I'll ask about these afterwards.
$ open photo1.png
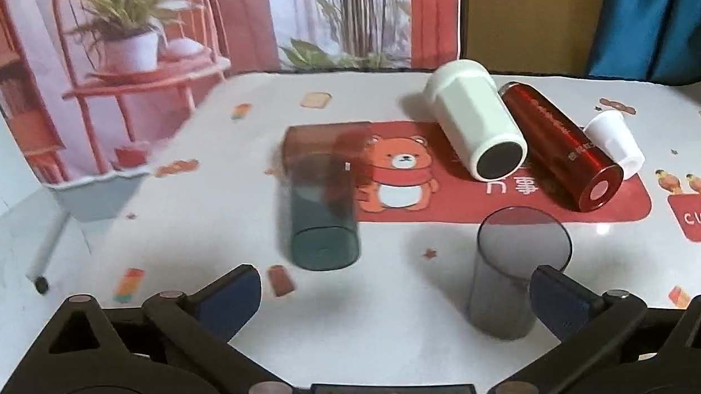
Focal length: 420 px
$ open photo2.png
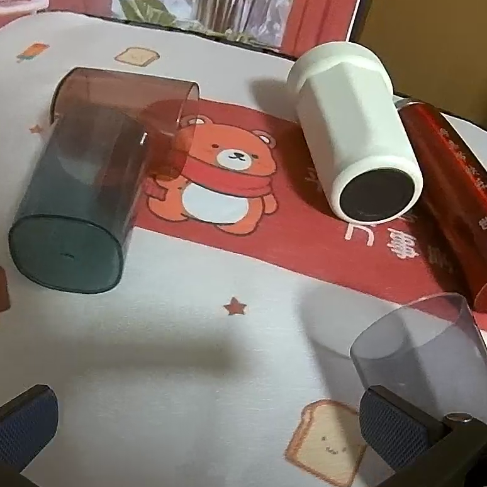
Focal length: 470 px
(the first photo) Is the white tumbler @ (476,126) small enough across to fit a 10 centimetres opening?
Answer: yep
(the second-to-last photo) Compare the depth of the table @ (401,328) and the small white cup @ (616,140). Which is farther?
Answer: the small white cup
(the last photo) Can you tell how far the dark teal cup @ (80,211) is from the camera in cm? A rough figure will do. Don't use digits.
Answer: twenty-two centimetres
